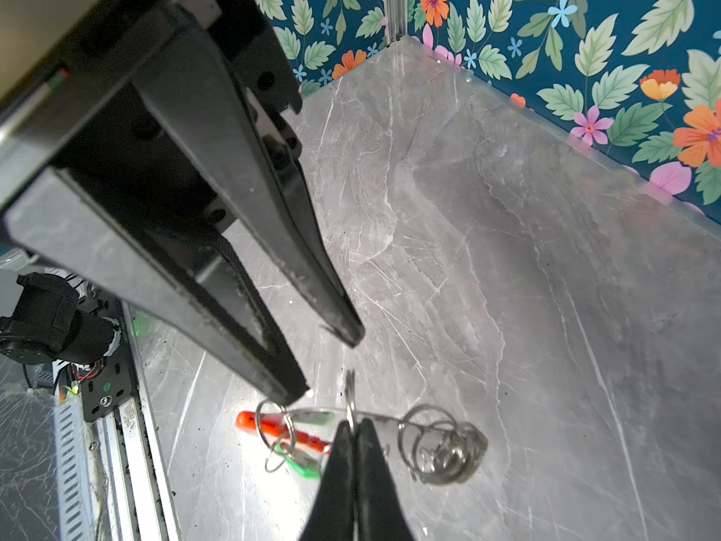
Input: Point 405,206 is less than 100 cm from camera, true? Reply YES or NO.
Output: YES
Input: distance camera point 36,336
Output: The camera sees point 36,336 at a depth of 34 cm.
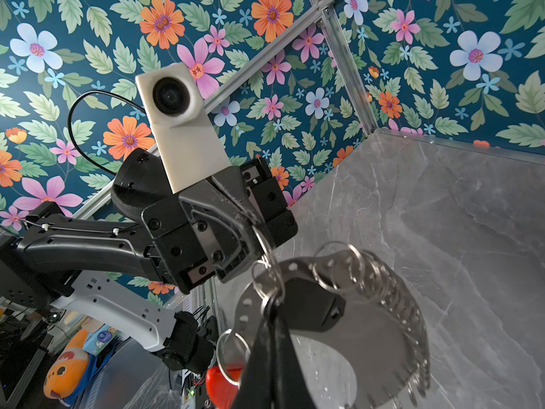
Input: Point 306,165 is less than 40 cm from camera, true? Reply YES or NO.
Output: NO
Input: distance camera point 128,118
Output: The camera sees point 128,118 at a depth of 60 cm.
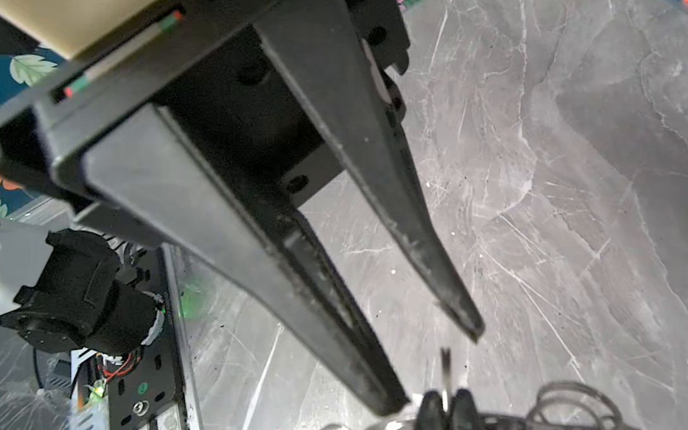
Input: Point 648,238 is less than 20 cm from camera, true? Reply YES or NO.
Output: NO
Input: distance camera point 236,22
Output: The camera sees point 236,22 at a depth of 10 cm.
